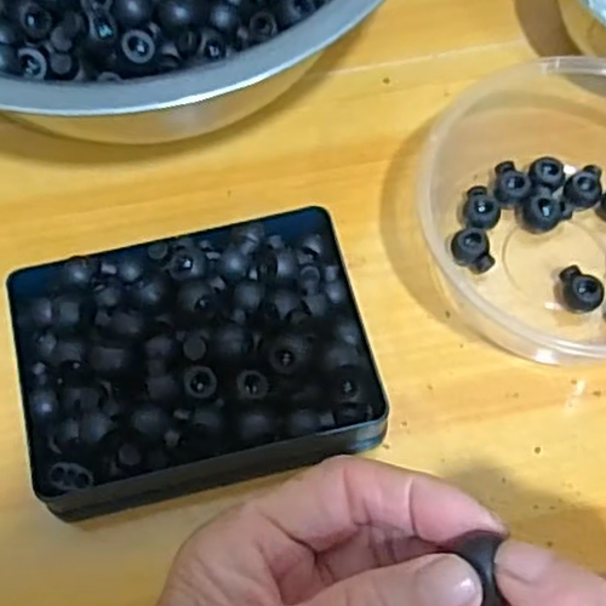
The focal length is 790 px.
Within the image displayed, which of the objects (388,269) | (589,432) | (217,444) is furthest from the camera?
(388,269)

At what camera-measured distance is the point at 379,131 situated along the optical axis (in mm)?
421

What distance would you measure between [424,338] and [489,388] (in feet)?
0.121

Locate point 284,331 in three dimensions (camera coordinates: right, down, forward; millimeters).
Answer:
(-8, 12, 325)

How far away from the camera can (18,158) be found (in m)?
0.409

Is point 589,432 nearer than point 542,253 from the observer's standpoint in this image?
Yes

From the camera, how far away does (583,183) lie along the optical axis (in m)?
0.393

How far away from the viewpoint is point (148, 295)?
1.109 ft

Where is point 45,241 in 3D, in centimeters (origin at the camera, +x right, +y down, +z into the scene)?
(-12.7, -3.0, 39.3)

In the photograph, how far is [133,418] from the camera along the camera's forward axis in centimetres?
30.2

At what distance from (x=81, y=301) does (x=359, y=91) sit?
193mm

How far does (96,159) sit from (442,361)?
0.202 m

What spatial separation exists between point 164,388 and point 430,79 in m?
0.229

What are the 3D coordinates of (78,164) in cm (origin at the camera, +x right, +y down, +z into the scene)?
(-11.4, -6.9, 40.8)

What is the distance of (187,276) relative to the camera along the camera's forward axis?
1.114ft

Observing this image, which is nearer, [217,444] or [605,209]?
[217,444]

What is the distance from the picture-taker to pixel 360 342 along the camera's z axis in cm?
33.5

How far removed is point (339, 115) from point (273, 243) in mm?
113

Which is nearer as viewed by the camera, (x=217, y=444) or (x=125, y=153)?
(x=217, y=444)

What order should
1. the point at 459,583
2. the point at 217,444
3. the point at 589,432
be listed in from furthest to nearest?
the point at 589,432
the point at 217,444
the point at 459,583

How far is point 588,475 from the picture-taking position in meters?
0.339

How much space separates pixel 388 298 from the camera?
1.232 ft

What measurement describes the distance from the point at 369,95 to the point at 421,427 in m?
0.183
